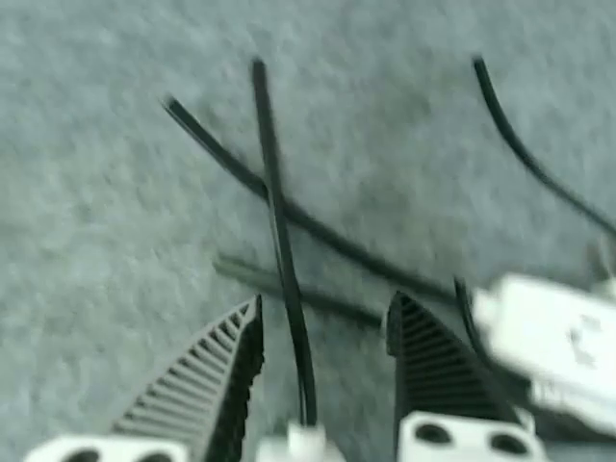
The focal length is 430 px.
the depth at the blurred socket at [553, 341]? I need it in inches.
Its depth is about 6.0in.
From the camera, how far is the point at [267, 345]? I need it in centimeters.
Maybe 15.8cm.
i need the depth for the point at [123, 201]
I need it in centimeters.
About 15.6cm from the camera.
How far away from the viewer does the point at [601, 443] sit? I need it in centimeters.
Estimated at 17.4cm.
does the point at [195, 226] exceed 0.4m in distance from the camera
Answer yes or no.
No.
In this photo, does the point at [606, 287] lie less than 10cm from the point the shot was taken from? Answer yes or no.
No.
